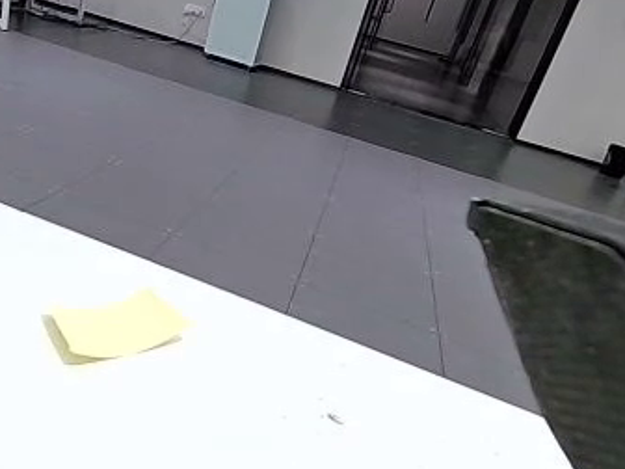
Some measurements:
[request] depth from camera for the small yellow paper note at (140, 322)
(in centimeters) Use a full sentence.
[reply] Measured from the camera, the small yellow paper note at (140, 322) is 40 cm away.
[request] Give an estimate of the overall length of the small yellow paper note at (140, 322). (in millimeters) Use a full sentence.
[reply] The physical length of the small yellow paper note at (140, 322) comes to roughly 88 mm.
